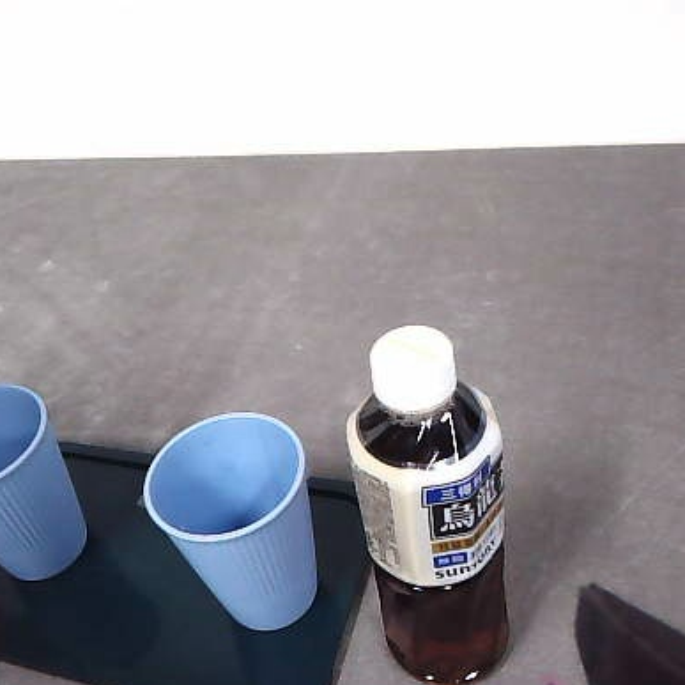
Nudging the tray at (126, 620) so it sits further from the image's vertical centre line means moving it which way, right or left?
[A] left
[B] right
[A]
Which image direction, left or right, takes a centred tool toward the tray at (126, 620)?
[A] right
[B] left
[B]
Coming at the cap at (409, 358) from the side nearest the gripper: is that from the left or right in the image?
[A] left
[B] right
[A]
